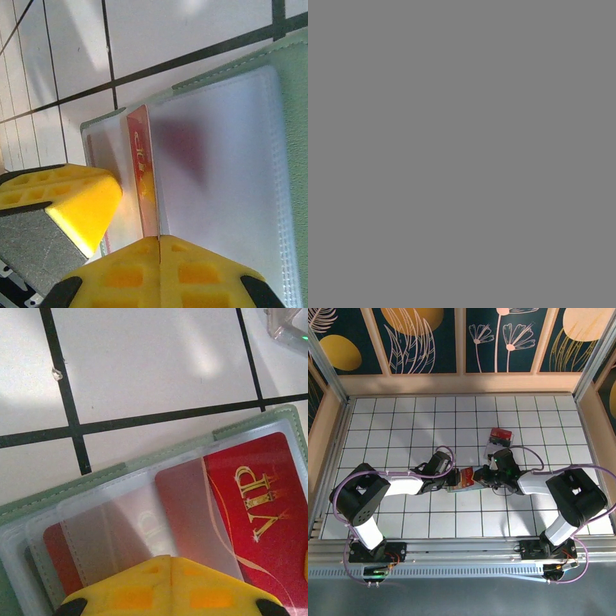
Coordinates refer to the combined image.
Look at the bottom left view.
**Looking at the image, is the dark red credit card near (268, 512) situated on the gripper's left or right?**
right

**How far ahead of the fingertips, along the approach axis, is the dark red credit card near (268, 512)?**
1.7 cm

